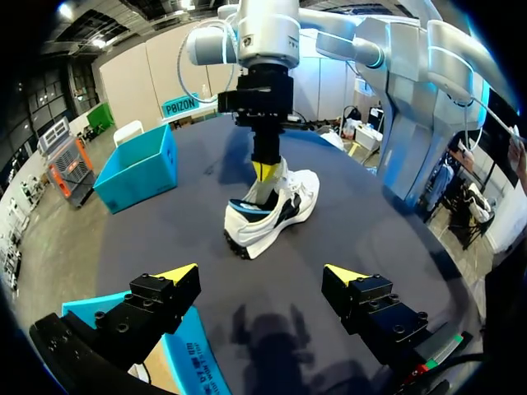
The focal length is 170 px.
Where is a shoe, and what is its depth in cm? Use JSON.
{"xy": [255, 222], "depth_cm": 31.2}
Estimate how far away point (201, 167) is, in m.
0.621
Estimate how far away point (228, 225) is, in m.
0.318
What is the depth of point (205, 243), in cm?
39.1
